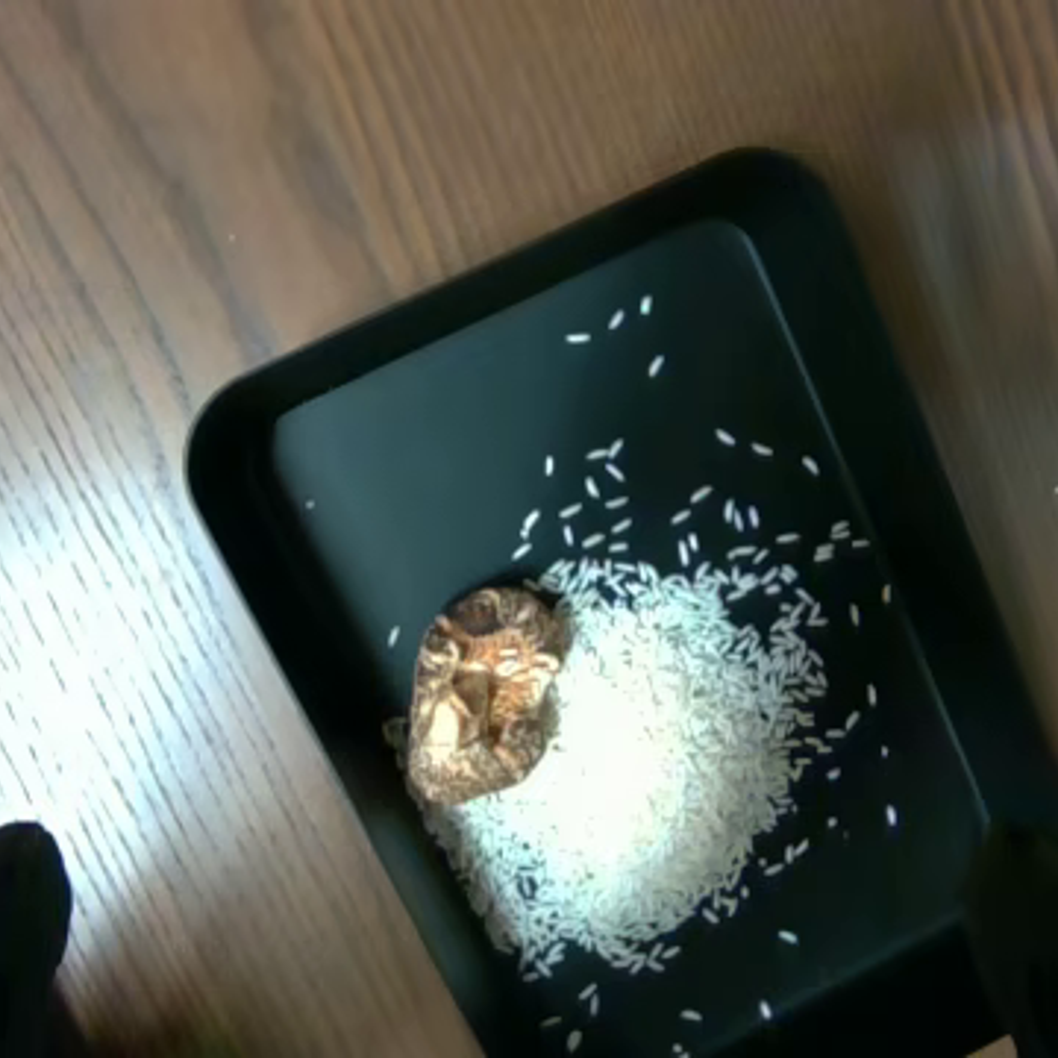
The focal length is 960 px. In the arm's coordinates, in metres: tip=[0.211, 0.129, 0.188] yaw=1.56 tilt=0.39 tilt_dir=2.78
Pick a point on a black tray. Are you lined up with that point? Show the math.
Black tray: at (371, 445)
Where the gripper would land: (424, 581)
Error right in the image ≈ -0.015 m
Error up in the image ≈ 0.041 m
Image right, in the arm's axes = (cos(yaw), sin(yaw)) = (cos(1.56), sin(1.56)) = (0.011, 1.000)
Image up, in the arm's axes = (-sin(yaw), cos(yaw)) = (-1.000, 0.011)
Move = error right × image right + error up × image up = -0.015 × (0.011, 1.000) + 0.041 × (-1.000, 0.011) = (-0.041, -0.015) m
Target = tip + move = (0.211, 0.129) + (-0.041, -0.015) = (0.170, 0.114) m
Distance to move = √((-0.041)² + (-0.015)²) = 0.044 m
Lined up (within 0.02 m)? 0.044 ≥ 0.02, so no
